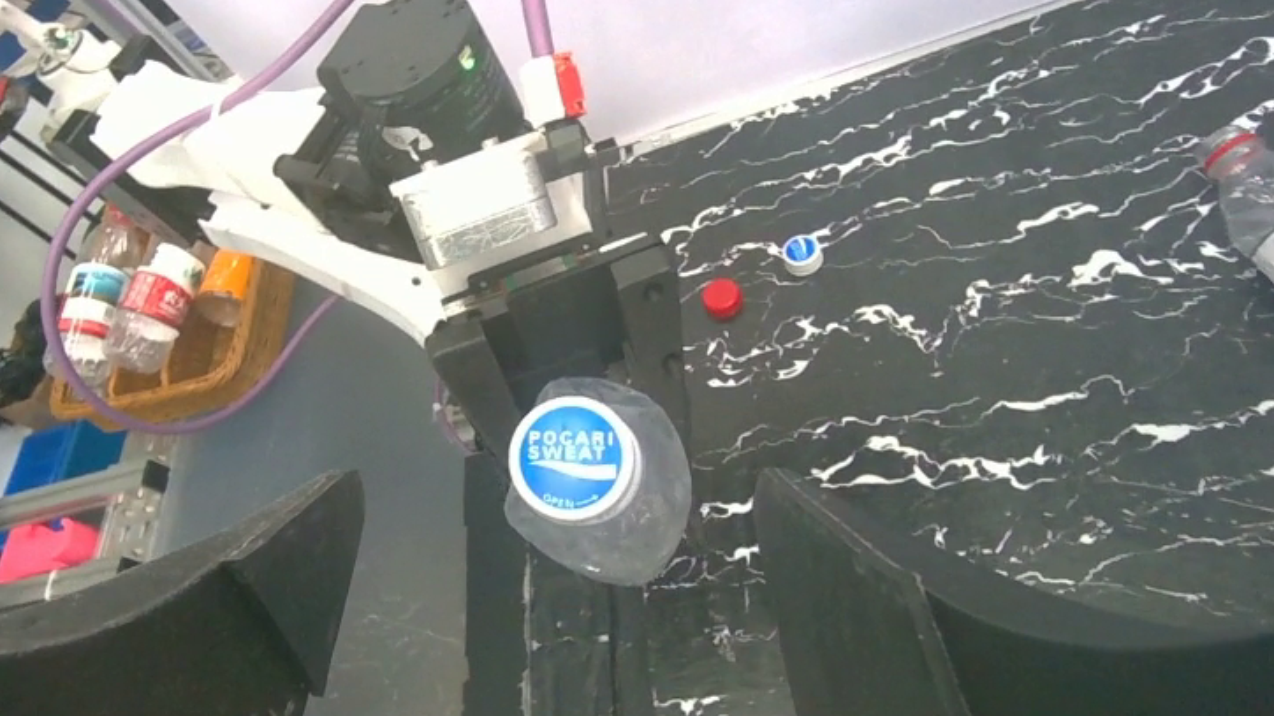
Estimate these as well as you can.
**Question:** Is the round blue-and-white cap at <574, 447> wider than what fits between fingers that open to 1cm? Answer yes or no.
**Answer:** Yes

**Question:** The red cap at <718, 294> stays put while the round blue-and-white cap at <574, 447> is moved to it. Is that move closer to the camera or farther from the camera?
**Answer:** Farther

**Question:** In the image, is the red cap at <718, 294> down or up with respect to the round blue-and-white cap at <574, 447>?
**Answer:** Up

